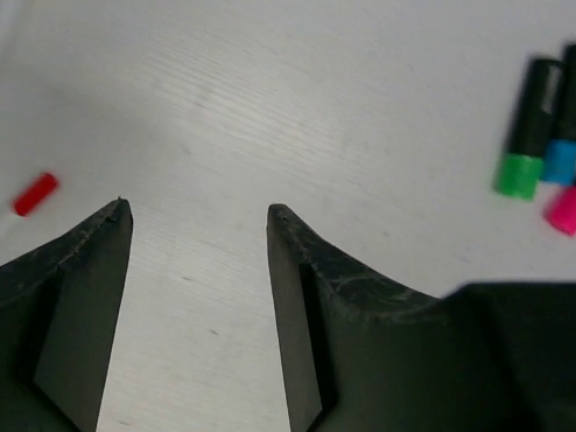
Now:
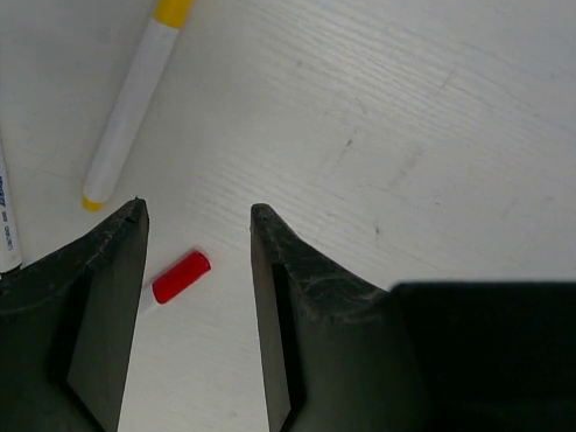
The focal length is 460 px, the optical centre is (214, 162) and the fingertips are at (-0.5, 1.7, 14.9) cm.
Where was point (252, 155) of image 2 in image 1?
[83, 95]
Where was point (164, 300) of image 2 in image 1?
[23, 213]
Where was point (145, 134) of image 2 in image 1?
out of view
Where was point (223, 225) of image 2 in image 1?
[66, 151]
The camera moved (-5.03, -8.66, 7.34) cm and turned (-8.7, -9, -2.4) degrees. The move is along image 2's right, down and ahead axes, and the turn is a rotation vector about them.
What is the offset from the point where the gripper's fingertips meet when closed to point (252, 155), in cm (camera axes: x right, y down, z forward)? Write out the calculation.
In image 1: (83, 95)
Lens distortion: small
Corrected for the turn = (83, 95) rotated by (8.7, 9, 2.4) degrees = (160, 21)
Shift in y = 21 - 155 = -134 px
Pixels from centre = 21 - 162 = -141 px
Depth = (focal length · move down - pixels from centre · move ahead) / shift = (460 · (-8.66) - (-141) · 7.34) / (-134) = (-3983.6 - (-1034.94)) / (-134) = -2948.66 / (-134) = 22.0 cm
Right of the camera = (x - centre x) · depth / focal length = (252 - 214) · 22.0 / 460 = 1.8 cm
Down from the camera = (y - centre y) · depth / focal length = (155 - 162) · 22.0 / 460 = -0.3 cm
From the fingertips = (right, down, depth) - fingertips = (1.8, -0.3, 22.0) - (-0.5, 1.7, 14.9) = (2.3, -2.0, 7.1) cm
Between the fingers? no
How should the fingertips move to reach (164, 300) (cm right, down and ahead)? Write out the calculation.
In image 1: (23, 213)
Lens distortion: small
Corrected for the turn = (23, 213) rotated by (8.7, 9, 2.4) degrees = (103, 136)
Shift in y = 136 - 300 = -164 px
Pixels from centre = 136 - 162 = -26 px
Depth = (focal length · move down - pixels from centre · move ahead) / shift = (460 · (-8.66) - (-26) · 7.34) / (-164) = (-3983.6 - (-190.84)) / (-164) = -3792.76 / (-164) = 23.1 cm
Right of the camera = (x - centre x) · depth / focal length = (164 - 214) · 23.1 / 460 = -2.5 cm
Down from the camera = (y - centre y) · depth / focal length = (300 - 162) · 23.1 / 460 = 6.9 cm
From the fingertips = (right, down, depth) - fingertips = (-2.5, 6.9, 23.1) - (-0.5, 1.7, 14.9) = (-2.0, 5.2, 8.2) cm
Between the fingers? no
